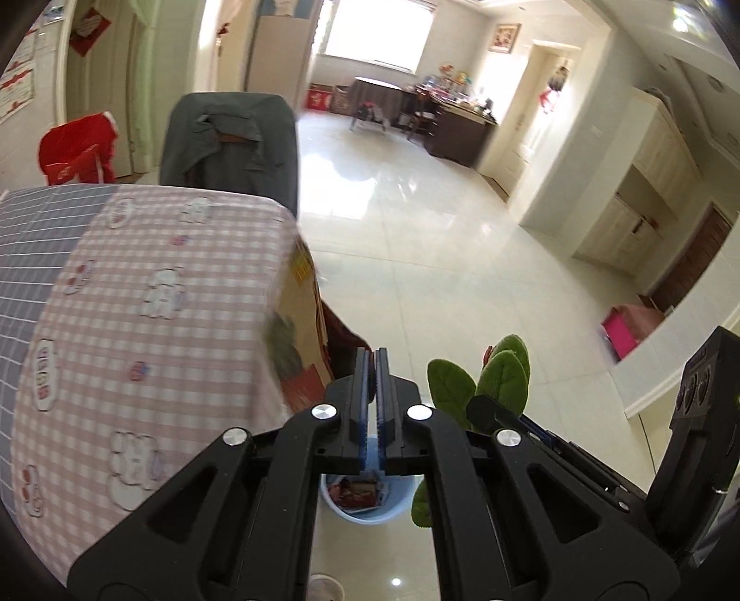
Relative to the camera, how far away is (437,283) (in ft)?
5.125

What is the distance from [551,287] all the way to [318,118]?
343.8 cm

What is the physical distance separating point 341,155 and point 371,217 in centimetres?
109.0

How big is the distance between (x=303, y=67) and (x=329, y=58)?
1247 millimetres

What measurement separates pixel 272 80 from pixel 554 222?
3.611m

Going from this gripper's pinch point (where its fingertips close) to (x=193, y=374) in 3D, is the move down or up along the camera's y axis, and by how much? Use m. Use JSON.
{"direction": "down", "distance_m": 0.049}

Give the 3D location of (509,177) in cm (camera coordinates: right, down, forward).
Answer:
(173.4, -135.2, 310.6)

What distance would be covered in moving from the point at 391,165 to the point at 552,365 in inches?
89.16

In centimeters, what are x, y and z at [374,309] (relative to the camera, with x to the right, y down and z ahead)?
(1.3, 11.4, 130.8)

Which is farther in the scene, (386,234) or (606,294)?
(606,294)

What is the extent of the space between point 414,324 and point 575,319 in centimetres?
136.4

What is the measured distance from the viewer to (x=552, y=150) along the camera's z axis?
6.809ft

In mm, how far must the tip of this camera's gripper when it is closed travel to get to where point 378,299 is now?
1227

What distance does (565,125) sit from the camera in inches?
73.45

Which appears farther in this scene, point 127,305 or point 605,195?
point 605,195

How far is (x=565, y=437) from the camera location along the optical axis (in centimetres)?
101.5

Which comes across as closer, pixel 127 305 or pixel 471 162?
pixel 127 305

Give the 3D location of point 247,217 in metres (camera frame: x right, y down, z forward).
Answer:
(-0.188, -0.102, 0.397)

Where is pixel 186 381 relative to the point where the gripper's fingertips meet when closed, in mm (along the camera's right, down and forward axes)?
(-173, 56, 84)

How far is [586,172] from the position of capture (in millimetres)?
2130

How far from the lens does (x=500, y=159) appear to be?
325.6cm

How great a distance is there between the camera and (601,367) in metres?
1.427

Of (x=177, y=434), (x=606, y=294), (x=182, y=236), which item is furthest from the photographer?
(x=606, y=294)

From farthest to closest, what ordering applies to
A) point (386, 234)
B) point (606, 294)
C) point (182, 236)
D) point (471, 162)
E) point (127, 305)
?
point (471, 162)
point (606, 294)
point (386, 234)
point (182, 236)
point (127, 305)

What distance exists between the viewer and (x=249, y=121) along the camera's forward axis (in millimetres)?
792

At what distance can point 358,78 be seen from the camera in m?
2.871

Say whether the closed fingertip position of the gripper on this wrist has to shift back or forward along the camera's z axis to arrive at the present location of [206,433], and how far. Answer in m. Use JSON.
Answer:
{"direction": "forward", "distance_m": 0.060}
